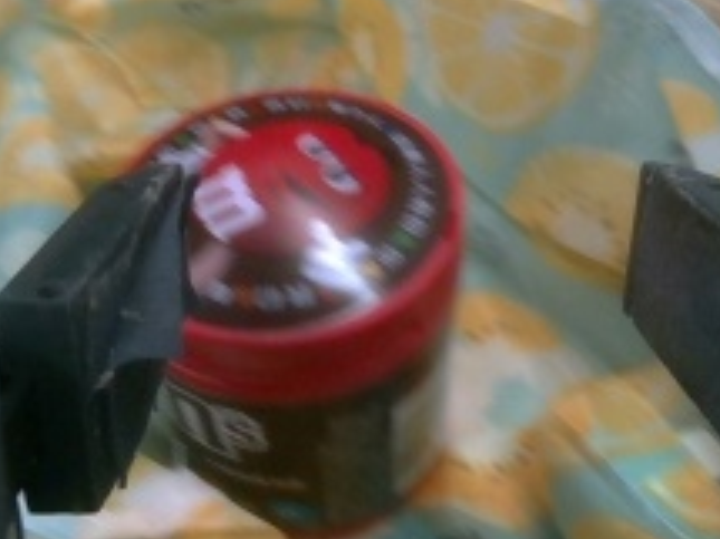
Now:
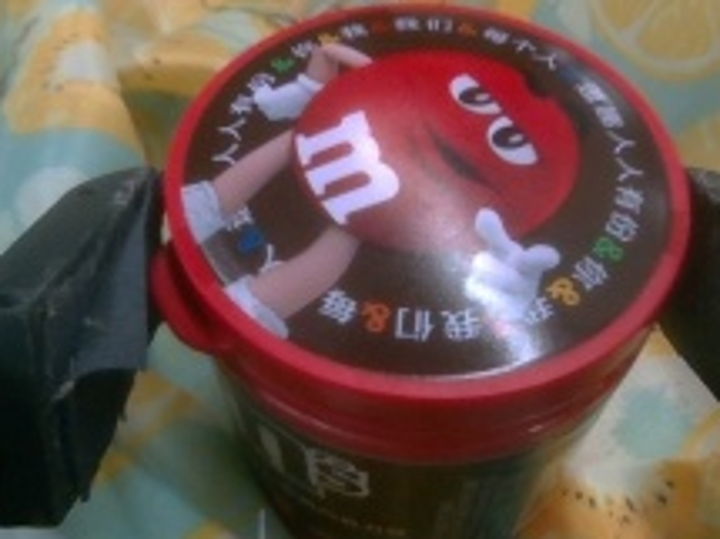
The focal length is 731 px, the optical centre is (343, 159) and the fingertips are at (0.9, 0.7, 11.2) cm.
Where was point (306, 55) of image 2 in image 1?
[208, 131]
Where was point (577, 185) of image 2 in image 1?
[386, 202]
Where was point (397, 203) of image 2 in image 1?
[261, 224]
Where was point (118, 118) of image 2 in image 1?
[70, 195]
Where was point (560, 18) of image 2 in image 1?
[421, 91]
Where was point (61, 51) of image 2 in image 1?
[22, 150]
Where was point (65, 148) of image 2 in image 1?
[28, 218]
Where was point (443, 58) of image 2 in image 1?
[298, 126]
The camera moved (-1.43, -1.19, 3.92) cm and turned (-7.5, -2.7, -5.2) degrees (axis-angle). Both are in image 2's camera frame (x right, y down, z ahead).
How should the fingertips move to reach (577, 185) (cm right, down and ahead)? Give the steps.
In image 1: (386, 202)
Lens distortion: small
With the camera's turn undone = (386, 202) rotated by (7.5, 2.7, 5.2) degrees = (421, 112)
Disparity in x = 421 - 577 = -156 px
Pixels from centre = 421 - 343 = 78 px
Depth = (focal length × move right - pixels from centre × move ahead) / disparity = (731 × (-1.43) - 78 × 3.92) / (-156) = (-1045.33 - 305.76) / (-156) = -1351.09 / (-156) = 8.7 cm
Right of the camera = (x - centre x) × depth / focal length = (577 - 343) × 8.7 / 731 = 2.8 cm
Down from the camera = (y - centre y) × depth / focal length = (185 - 159) × 8.7 / 731 = 0.3 cm
Offset = (right, down, depth) - fingertips = (2.8, 0.3, 8.7) - (0.9, 0.7, 11.2) = (1.9, -0.4, -2.5) cm
Would the fingertips close on that exact spot? maybe
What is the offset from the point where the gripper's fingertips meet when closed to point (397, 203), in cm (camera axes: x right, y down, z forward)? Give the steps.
In image 1: (261, 224)
Lens distortion: small
With the camera's turn undone = (261, 224) rotated by (7.5, 2.7, 5.2) degrees = (295, 122)
Disparity in x = 295 - 397 = -102 px
Pixels from centre = 295 - 343 = -48 px
Depth = (focal length × move right - pixels from centre × move ahead) / disparity = (731 × (-1.43) - (-48) × 3.92) / (-102) = (-1045.33 - (-188.16)) / (-102) = -857.17 / (-102) = 8.4 cm
Right of the camera = (x - centre x) × depth / focal length = (397 - 343) × 8.4 / 731 = 0.6 cm
Down from the camera = (y - centre y) × depth / focal length = (203 - 159) × 8.4 / 731 = 0.5 cm
Offset = (right, down, depth) - fingertips = (0.6, 0.5, 8.4) - (0.9, 0.7, 11.2) = (-0.3, -0.2, -2.8) cm
Would the fingertips close on that exact spot? maybe
